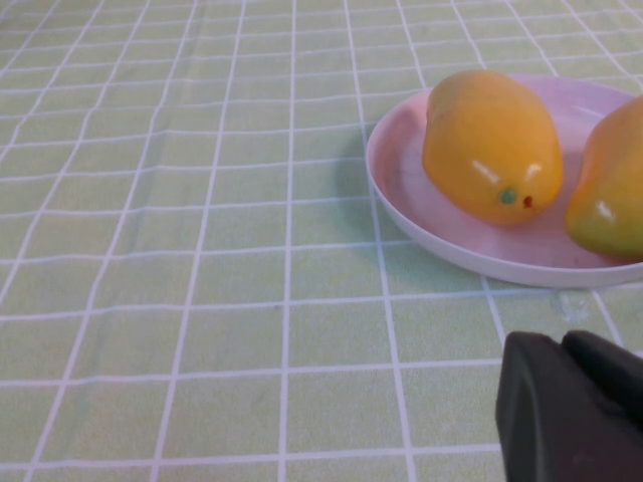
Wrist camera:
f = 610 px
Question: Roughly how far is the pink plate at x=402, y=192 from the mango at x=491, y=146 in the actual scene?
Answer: It comes to 7 centimetres.

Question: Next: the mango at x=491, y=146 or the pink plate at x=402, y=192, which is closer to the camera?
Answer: It's the mango.

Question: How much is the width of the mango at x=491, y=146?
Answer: Maybe 7 centimetres.

